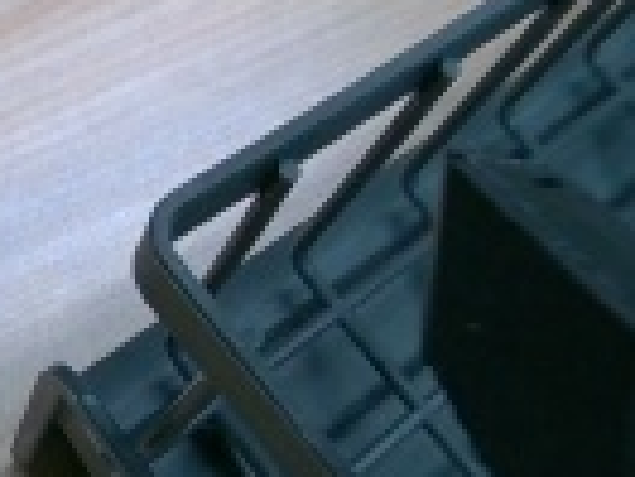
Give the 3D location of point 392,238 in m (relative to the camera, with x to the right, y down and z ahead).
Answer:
(0.015, 0.000, 0.240)

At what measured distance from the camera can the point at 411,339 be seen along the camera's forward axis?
23.0 centimetres

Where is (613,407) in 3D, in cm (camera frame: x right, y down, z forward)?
(2.0, 1.2, 8.0)

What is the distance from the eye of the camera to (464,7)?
0.280 metres

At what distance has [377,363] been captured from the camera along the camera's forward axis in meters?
0.220

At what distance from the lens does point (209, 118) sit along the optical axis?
23.7 cm

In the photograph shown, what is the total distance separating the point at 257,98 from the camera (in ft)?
0.801

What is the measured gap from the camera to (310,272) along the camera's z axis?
8.91 inches

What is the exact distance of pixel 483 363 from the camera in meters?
0.097

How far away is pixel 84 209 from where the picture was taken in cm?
21.6

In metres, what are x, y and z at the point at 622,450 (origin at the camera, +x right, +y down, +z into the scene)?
(0.020, 0.014, 0.079)

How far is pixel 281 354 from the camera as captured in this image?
21.7 centimetres

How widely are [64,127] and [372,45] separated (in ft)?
0.271
